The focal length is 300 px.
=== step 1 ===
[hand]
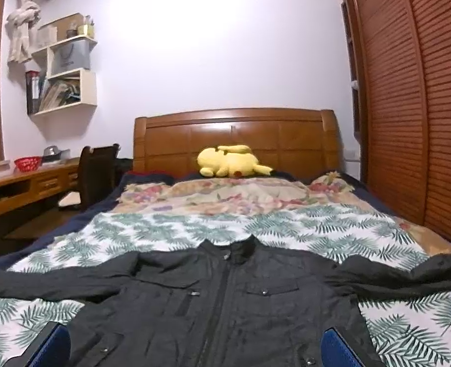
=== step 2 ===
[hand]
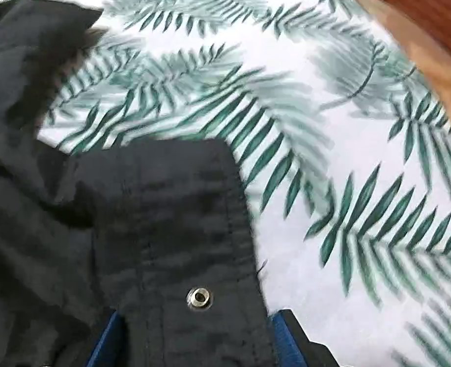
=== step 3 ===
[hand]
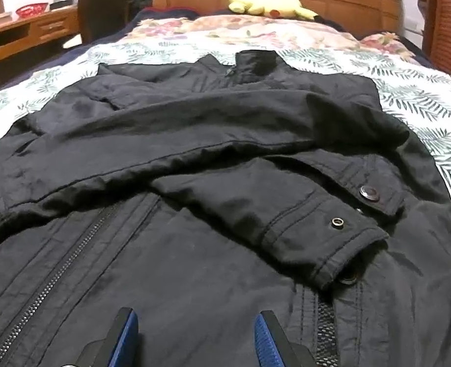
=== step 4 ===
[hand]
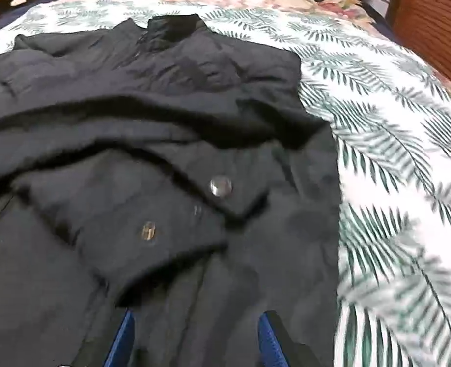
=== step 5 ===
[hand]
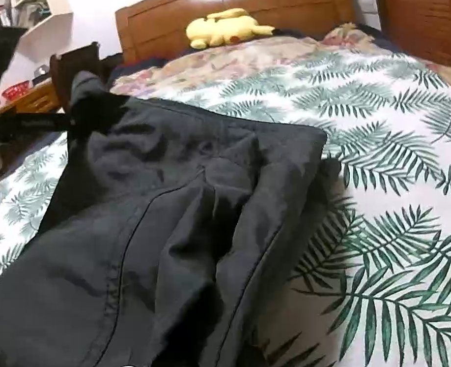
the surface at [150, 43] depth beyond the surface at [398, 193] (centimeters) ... 147
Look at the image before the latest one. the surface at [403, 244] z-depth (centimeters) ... 22
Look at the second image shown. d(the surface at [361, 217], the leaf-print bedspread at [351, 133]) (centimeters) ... 6
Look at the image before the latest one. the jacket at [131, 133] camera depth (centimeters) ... 22
